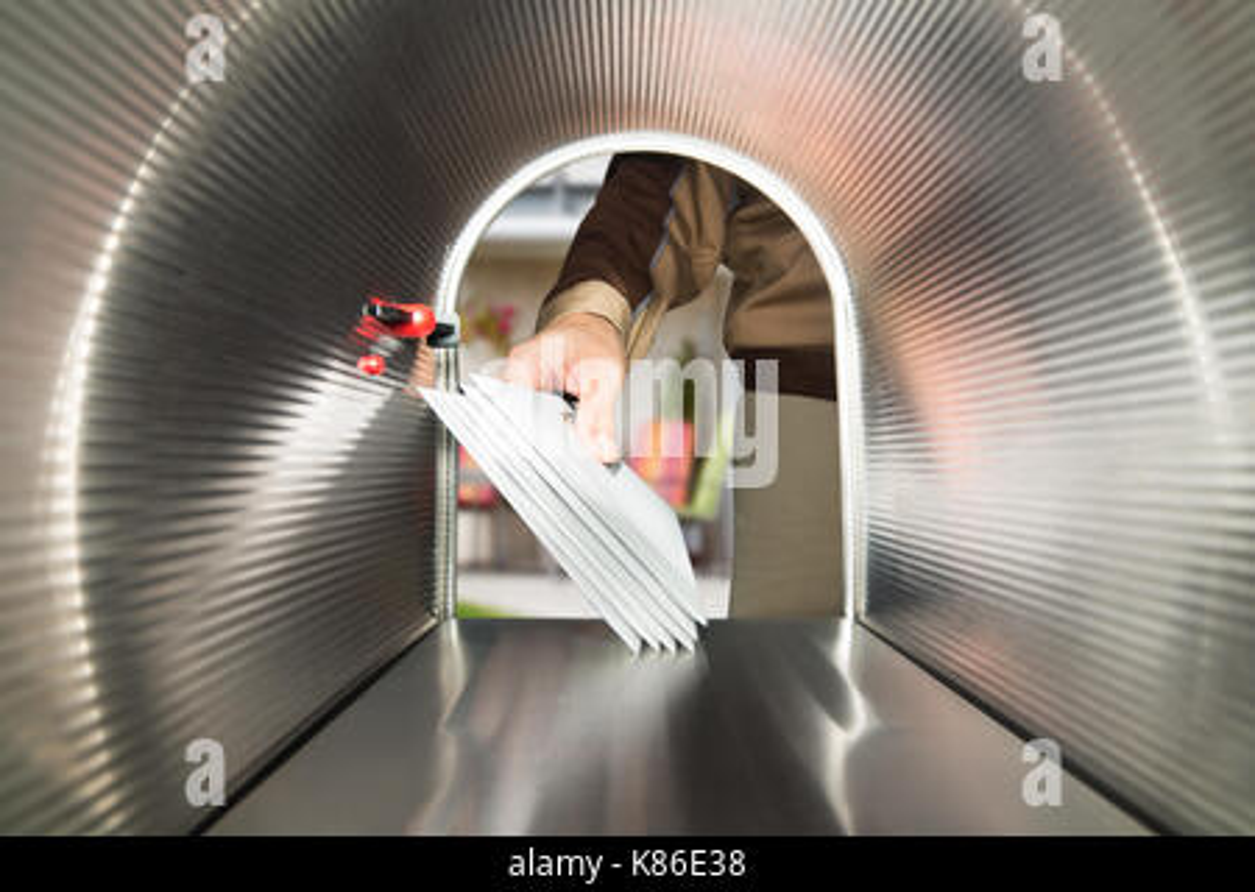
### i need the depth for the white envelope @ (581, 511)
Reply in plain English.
The camera sees the white envelope @ (581, 511) at a depth of 42.1 cm.

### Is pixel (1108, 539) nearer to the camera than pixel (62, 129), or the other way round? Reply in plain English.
Of pixel (62, 129) and pixel (1108, 539), the shallower in depth is pixel (62, 129).

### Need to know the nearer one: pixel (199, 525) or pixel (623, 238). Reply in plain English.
Of the two, pixel (199, 525) and pixel (623, 238), the one nearest the camera is pixel (199, 525).

